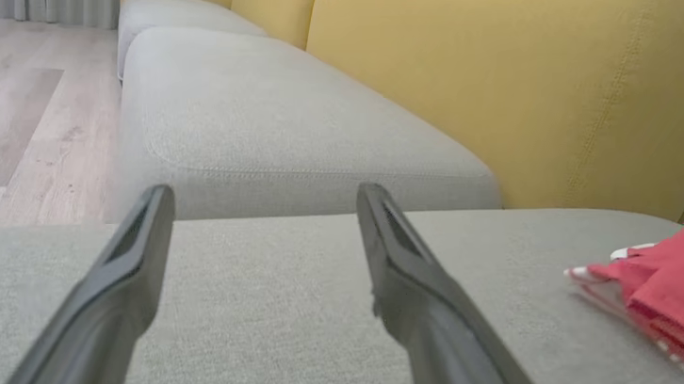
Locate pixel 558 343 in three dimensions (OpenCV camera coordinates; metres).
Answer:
(0.127, 0.090, 0.303)

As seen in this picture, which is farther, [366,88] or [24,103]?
[24,103]

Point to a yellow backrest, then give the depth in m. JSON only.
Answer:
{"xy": [508, 66], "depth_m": 0.813}

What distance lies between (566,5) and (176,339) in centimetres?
74.4

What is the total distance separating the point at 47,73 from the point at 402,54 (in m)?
1.59

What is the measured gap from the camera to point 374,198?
10.4cm

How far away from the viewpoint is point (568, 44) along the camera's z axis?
0.72m

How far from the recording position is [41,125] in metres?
1.31

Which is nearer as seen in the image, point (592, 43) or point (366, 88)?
point (592, 43)

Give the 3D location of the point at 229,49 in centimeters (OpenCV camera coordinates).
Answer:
(-28.1, -36.0, 111.0)

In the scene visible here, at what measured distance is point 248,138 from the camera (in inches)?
23.86

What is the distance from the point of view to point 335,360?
246 millimetres

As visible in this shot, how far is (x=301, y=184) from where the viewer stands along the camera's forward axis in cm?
59.3

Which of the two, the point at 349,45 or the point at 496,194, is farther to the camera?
the point at 349,45

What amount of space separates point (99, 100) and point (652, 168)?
1677 millimetres

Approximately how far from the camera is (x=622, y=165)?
73.0 cm

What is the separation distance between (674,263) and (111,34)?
10.777 feet

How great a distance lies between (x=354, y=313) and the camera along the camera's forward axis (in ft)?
0.93
